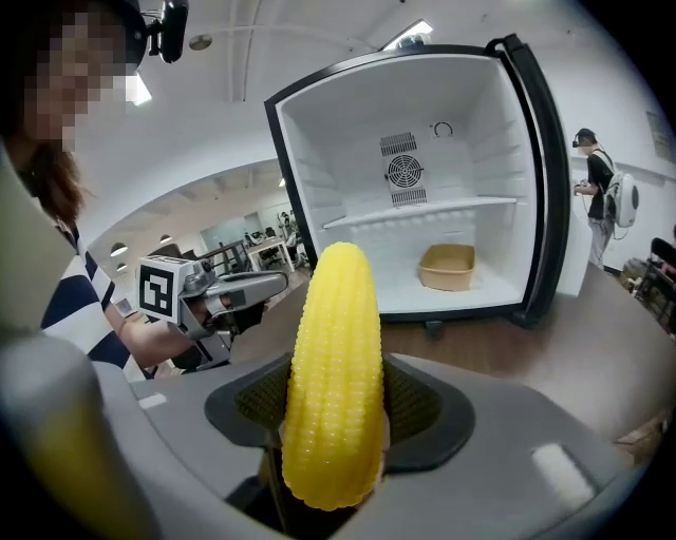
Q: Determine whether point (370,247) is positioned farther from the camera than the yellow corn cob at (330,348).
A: Yes.
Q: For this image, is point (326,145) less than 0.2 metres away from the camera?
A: No.
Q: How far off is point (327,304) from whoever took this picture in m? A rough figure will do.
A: Approximately 0.10 metres.
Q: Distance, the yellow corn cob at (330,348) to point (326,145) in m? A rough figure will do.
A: ~0.45 metres
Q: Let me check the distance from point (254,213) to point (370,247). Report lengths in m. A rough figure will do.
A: About 4.63 metres apart.
